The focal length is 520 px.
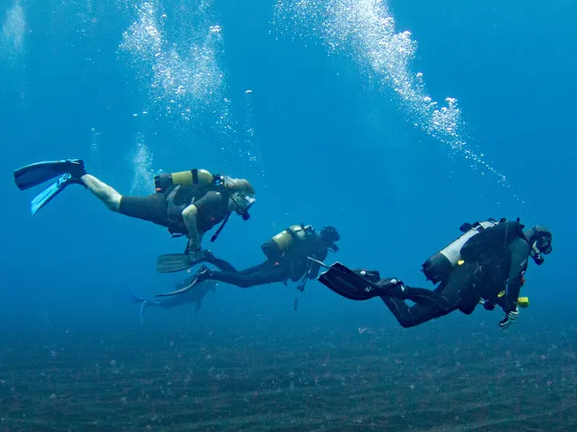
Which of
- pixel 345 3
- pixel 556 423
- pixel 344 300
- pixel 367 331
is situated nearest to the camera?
pixel 556 423

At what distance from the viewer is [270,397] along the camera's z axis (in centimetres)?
1023

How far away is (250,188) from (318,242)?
240cm

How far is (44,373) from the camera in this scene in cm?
1281

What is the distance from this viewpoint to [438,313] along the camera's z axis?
282 inches

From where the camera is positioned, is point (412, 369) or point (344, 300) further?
point (344, 300)

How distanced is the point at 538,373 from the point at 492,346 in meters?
4.52

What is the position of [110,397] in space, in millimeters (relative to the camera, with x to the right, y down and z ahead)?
(-3708, 3818, 10352)

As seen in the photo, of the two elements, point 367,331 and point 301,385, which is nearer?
point 301,385

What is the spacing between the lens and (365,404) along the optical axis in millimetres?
9614

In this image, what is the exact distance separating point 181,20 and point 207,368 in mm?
70436

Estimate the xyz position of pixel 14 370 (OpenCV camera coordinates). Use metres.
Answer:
(-7.30, 4.14, 13.24)

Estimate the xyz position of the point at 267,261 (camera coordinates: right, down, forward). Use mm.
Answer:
(-484, 1083, 11653)

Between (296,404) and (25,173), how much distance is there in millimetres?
7582

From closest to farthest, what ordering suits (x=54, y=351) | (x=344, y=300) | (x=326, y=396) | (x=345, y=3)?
(x=326, y=396) < (x=54, y=351) < (x=344, y=300) < (x=345, y=3)

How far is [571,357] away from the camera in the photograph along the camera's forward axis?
1406 centimetres

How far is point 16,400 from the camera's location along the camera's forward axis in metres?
10.2

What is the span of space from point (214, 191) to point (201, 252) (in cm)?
128

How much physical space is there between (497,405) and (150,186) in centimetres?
6969

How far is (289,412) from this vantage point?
9176 millimetres

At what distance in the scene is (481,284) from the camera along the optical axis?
24.8 ft

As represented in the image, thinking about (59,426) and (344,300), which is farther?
(344,300)

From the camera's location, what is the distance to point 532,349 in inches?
607
